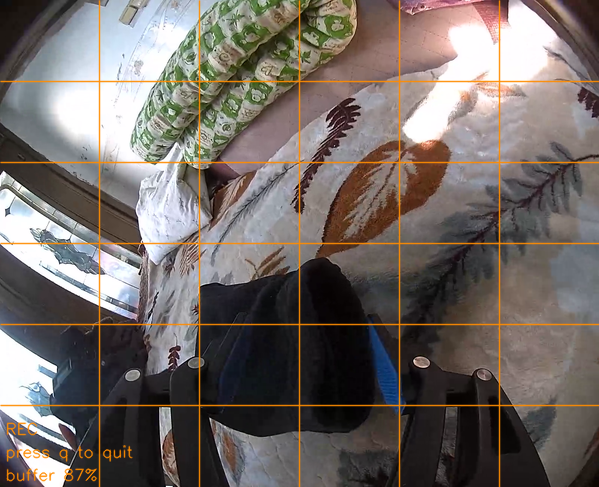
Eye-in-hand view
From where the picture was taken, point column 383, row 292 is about 166 mm away.
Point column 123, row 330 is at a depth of 531 mm.
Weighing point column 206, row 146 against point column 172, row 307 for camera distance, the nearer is point column 206, row 146.
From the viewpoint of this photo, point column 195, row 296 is 415 mm away.
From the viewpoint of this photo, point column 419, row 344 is 131 mm away.
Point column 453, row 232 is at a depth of 142 mm.
